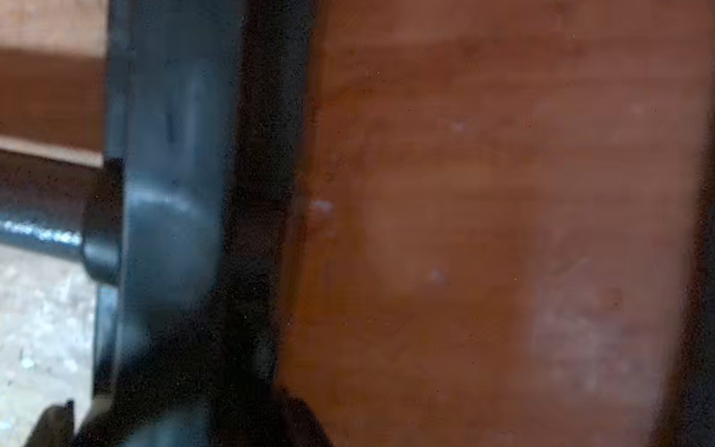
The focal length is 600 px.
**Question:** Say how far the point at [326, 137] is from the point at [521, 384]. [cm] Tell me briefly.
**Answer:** roughly 4.4 cm

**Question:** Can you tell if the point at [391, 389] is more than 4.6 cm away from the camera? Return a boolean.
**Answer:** True

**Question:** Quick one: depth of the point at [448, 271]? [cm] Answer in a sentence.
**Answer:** I'd say 9.9 cm.

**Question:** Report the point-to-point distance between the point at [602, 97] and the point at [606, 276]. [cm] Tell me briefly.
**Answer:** Somewhere around 2.3 cm.

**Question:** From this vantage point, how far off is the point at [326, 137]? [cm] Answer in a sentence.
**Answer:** The depth is 9.2 cm.

